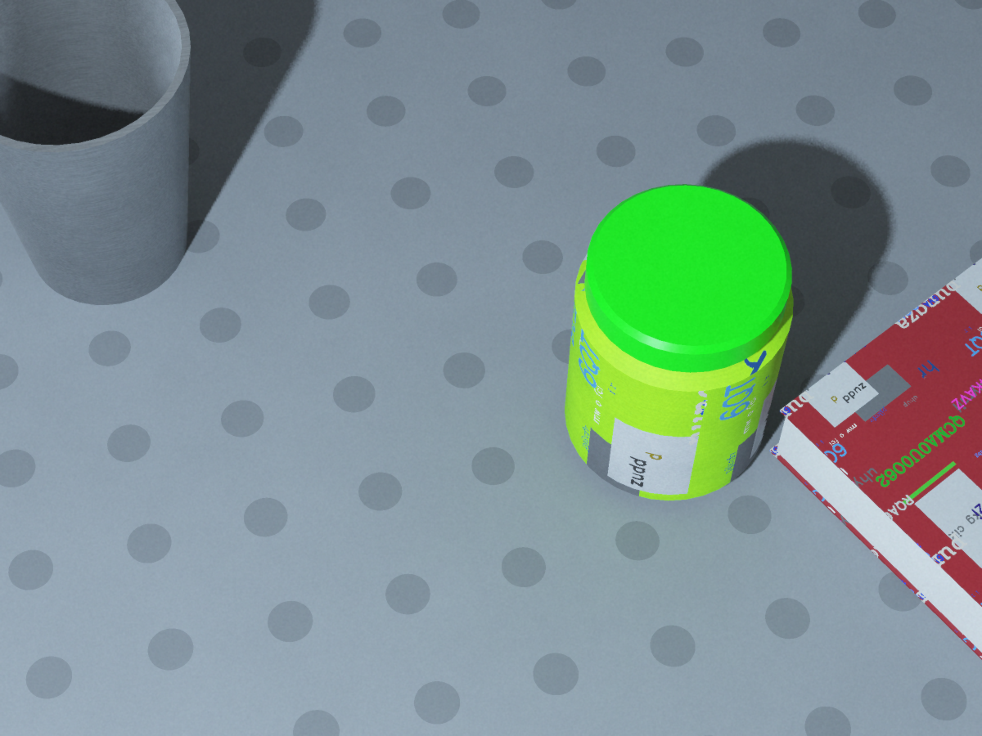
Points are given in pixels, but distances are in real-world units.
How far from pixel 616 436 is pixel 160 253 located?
18.6 centimetres

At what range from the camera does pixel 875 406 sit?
2.456ft

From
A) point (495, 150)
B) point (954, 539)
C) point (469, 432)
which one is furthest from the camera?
point (495, 150)

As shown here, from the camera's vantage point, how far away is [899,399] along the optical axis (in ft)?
2.461

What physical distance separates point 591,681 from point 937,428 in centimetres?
15.0

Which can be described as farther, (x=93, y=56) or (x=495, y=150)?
(x=495, y=150)

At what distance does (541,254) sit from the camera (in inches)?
32.12

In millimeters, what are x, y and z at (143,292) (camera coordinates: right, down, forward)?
(-130, -28, 801)

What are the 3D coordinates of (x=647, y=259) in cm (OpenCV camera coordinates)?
(5.1, -3.5, 69.3)

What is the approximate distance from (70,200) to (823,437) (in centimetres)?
27.2

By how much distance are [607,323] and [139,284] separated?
201 mm

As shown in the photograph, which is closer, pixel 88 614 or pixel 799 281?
pixel 88 614

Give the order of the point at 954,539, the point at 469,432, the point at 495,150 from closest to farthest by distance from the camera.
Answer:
the point at 954,539, the point at 469,432, the point at 495,150

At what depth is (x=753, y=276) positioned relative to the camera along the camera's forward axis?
2.263ft

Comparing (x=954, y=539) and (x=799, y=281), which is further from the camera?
(x=799, y=281)

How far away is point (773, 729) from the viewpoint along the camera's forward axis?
2.351 ft

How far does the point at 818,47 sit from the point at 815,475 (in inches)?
8.05

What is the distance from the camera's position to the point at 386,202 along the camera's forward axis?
2.715ft

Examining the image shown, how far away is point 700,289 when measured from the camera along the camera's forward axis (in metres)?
0.687

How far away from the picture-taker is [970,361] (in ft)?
2.489

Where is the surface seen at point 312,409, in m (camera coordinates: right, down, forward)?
(-0.065, 0.015, 0.779)

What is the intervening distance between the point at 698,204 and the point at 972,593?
159 millimetres

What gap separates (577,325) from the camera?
0.709 m
